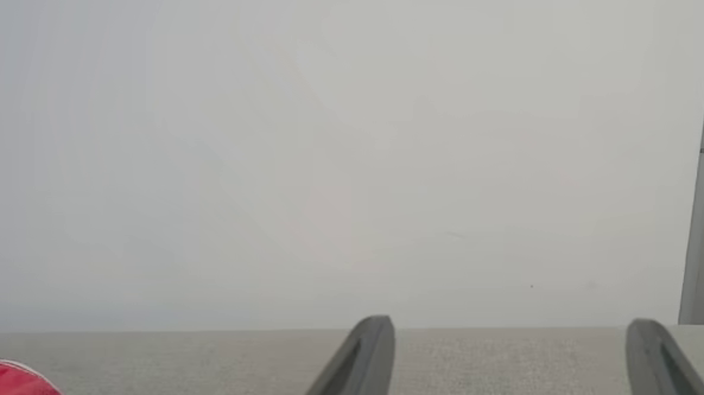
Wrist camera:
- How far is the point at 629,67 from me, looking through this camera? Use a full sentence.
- Relative to the camera, the point at 629,67 sits at a depth of 50.1 centimeters.
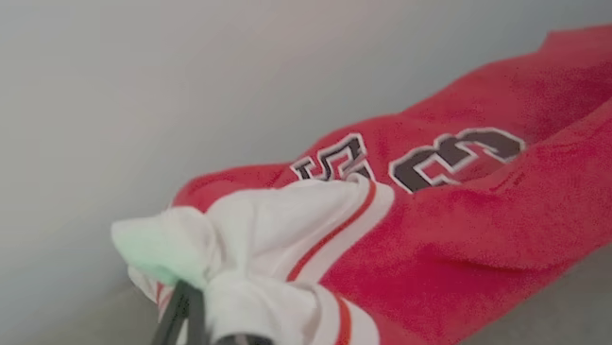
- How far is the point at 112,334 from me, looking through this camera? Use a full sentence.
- Relative to the camera, the point at 112,334 sits at a depth of 28.4 centimeters.
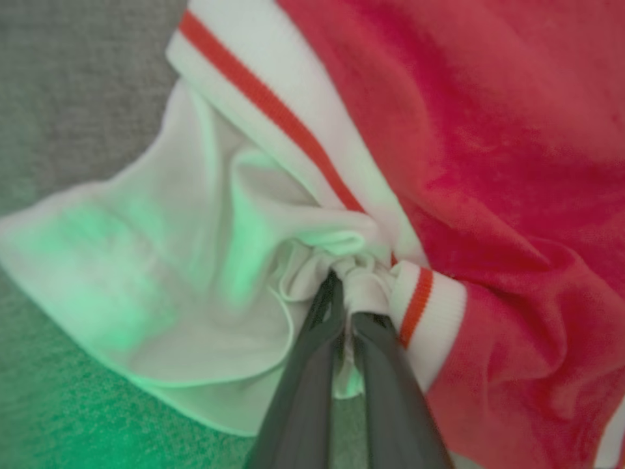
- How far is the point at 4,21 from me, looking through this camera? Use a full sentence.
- Relative to the camera, the point at 4,21 sits at a depth of 6.9 centimeters.
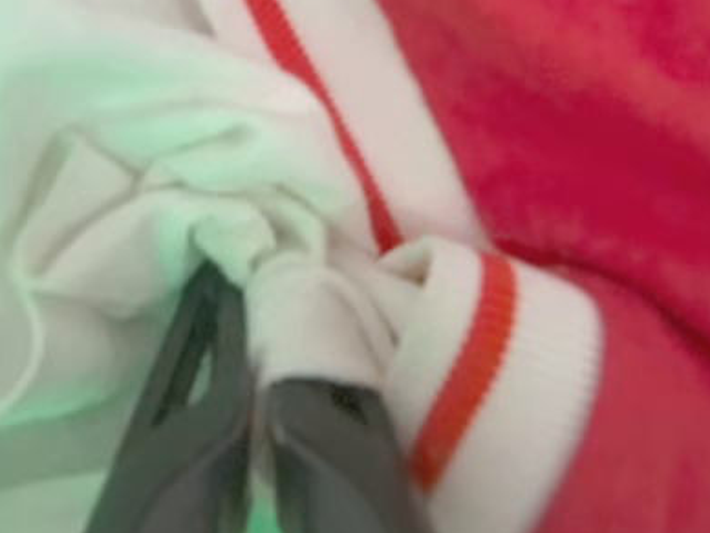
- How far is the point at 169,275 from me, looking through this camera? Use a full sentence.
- Relative to the camera, the point at 169,275 sits at a depth of 10.0 centimeters.
